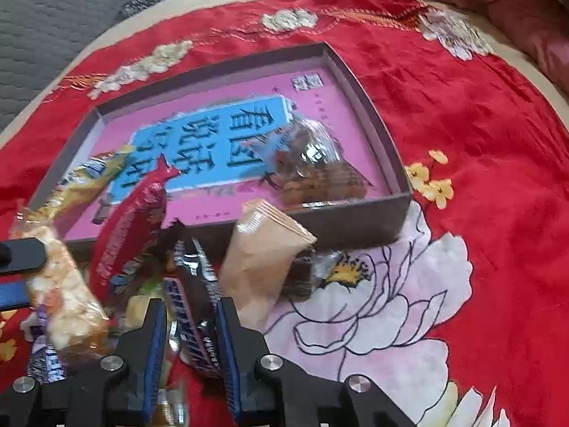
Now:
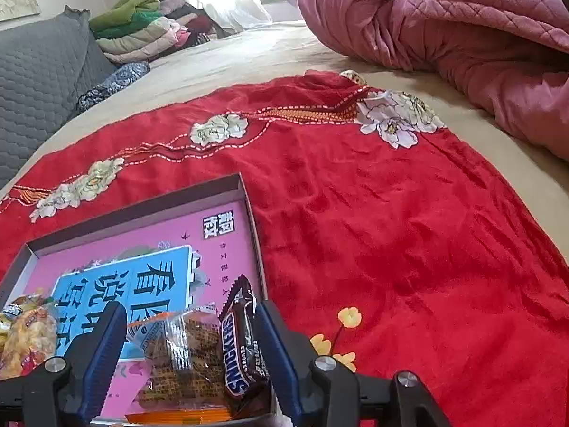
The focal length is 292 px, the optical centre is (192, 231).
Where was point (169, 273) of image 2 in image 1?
[266, 114]
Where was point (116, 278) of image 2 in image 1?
[207, 121]
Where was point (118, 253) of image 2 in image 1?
[205, 104]
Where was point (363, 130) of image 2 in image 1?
[426, 37]
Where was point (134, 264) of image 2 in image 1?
[224, 110]
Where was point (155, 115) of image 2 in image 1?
[218, 10]
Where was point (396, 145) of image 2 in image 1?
[454, 55]
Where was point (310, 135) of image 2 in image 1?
[379, 30]
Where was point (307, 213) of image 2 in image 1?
[391, 77]
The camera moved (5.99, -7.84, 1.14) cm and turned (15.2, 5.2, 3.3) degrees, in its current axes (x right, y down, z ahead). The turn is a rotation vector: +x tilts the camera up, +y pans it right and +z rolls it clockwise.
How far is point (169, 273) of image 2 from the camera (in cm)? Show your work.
In image 1: (266, 114)
Lens distortion: too large to triangulate
Estimated depth: about 25.7 cm
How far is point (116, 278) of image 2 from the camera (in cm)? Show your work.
In image 1: (207, 121)
Lens distortion: too large to triangulate
Estimated depth: about 27.7 cm
